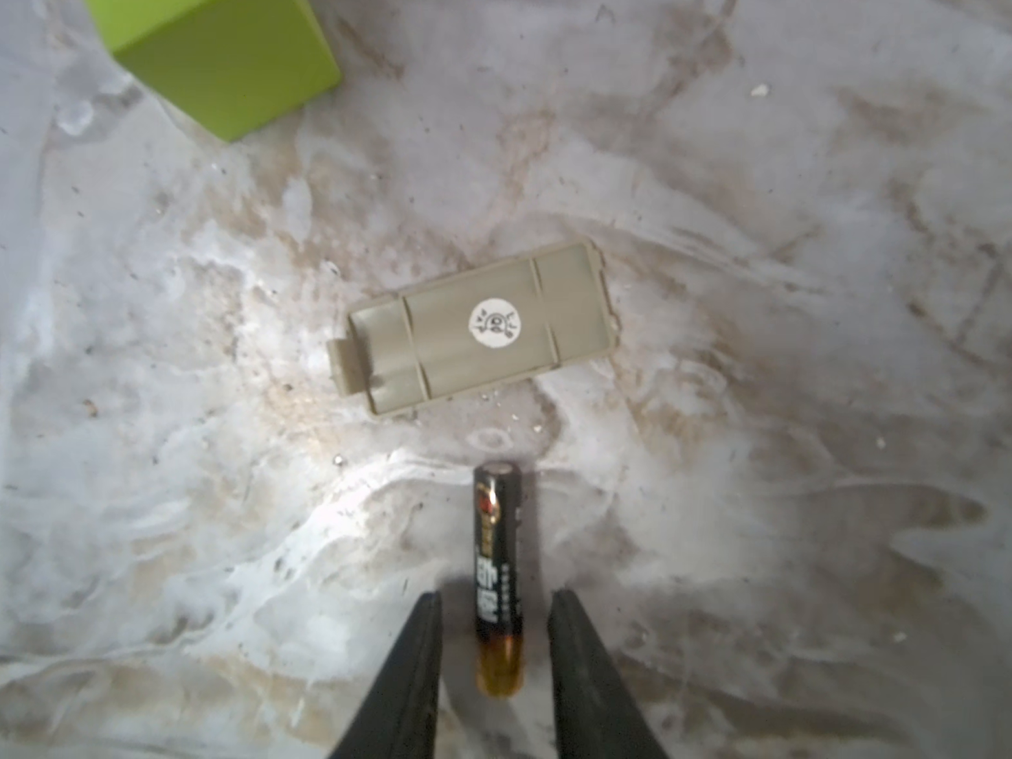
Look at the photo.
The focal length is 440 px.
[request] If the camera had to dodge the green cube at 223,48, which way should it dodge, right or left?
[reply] right
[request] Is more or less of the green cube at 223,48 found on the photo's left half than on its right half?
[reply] more
